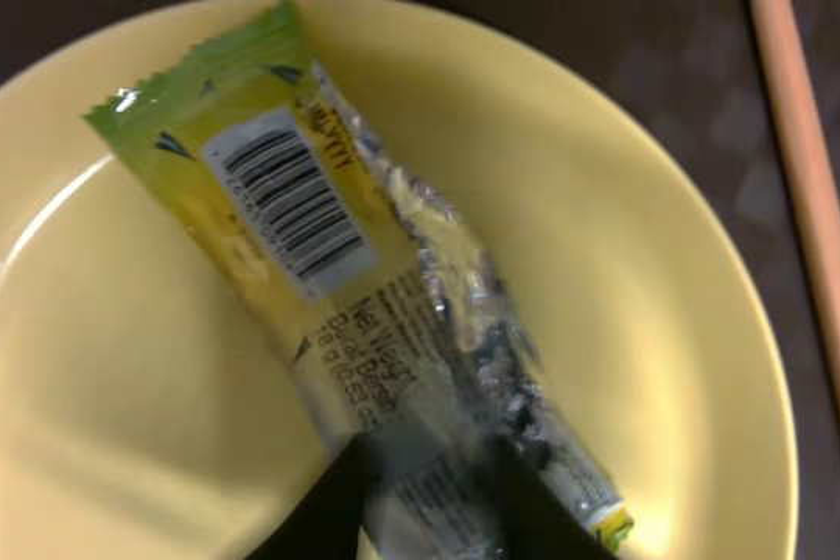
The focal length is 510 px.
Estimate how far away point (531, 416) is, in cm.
8.2
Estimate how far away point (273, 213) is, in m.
0.080
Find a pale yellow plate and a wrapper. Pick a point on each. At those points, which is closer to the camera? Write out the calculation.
Pale yellow plate: at (120, 442), depth ≈ 11.0 cm
Wrapper: at (349, 255), depth ≈ 7.9 cm
Comparison: 7.9 < 11.0
Answer: wrapper
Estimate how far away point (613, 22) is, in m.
0.108
